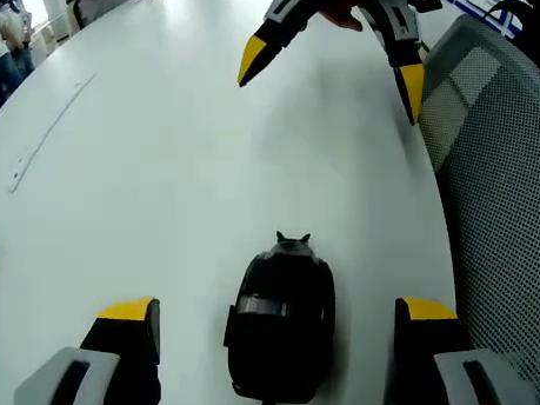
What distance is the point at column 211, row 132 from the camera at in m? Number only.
0.26

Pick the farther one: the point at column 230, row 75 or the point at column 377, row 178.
point at column 230, row 75

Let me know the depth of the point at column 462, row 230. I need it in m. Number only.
0.20

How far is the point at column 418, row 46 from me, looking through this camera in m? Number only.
0.15

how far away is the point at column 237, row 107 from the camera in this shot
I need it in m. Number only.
0.28

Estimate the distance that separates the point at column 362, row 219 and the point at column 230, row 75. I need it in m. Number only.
0.27

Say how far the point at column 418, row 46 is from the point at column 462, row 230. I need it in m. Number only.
0.19

